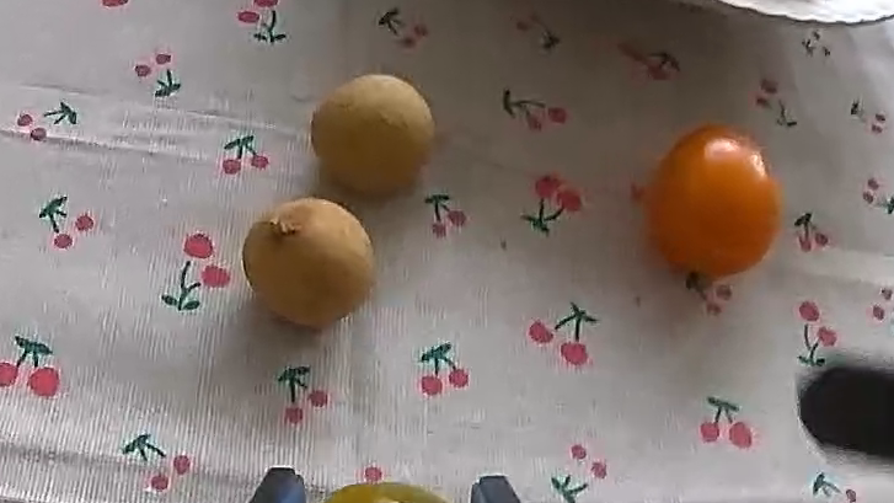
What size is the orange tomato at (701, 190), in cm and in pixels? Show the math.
Real span ≈ 3.5 cm
Opposite edges: (675, 143), (746, 270)
Span in the image = √((746 - 675)² + (270 - 143)²) = 145 px
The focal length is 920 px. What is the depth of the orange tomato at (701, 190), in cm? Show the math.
Depth = focal length · real span / span in the image = 920 · 3.5 / 145 = 22.2 cm
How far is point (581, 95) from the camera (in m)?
0.241
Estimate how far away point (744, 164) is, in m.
0.206
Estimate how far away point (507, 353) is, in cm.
19.8
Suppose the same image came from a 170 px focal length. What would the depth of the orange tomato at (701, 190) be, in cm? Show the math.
Depth = focal length · real span / span in the image = 170 · 3.5 / 145 = 4.1 cm
